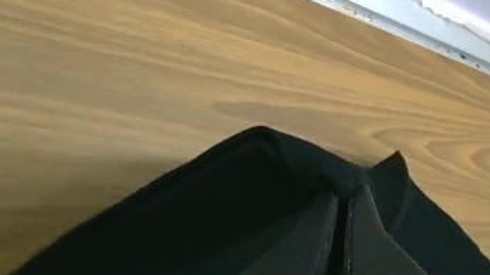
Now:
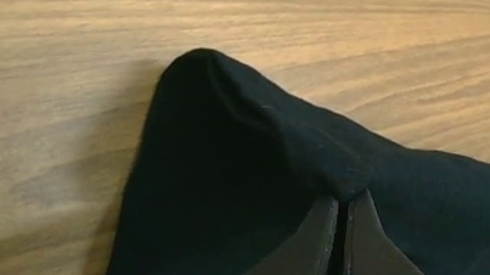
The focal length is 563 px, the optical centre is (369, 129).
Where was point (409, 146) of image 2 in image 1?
out of view
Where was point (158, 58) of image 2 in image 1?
hidden
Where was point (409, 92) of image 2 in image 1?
hidden
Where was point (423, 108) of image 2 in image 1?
hidden
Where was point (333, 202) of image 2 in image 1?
on the gripper
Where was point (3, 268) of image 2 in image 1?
out of view
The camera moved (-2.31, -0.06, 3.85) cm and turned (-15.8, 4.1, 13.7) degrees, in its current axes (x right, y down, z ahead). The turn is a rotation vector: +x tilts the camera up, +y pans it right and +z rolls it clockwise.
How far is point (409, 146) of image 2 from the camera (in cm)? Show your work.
Same point in image 1: out of view, so can't triangulate
Depth ~ 28.9 cm
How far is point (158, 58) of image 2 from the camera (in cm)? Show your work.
Same point in image 1: hidden, so can't triangulate
Depth ~ 20.0 cm
